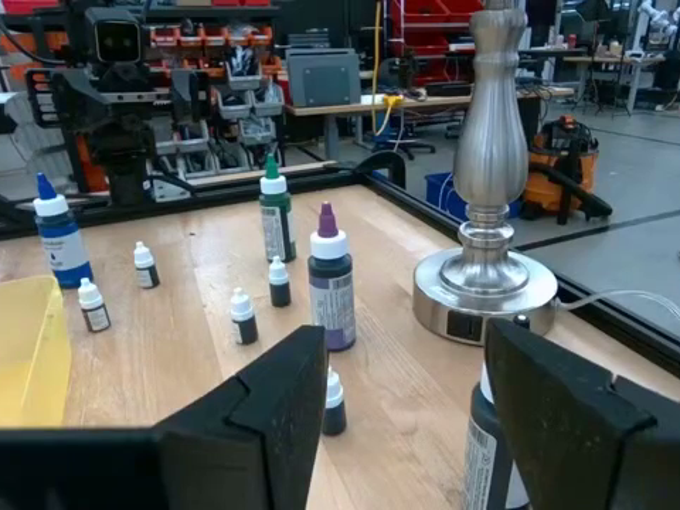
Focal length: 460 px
1. How far is point [305, 72] from where the picture was taken?
I'd estimate 223.4 cm.
2. Compare the depth of point [81, 129] and point [29, 383]; which is closer to the camera?
Point [29, 383], by the look of it.
3. is point [561, 176] behind point [104, 40] depth-wise
Write 1 for yes and 0 for no.
1
4. Which is nearer to the camera, would you say: point [578, 139] or point [9, 227]?
I'd say point [9, 227].
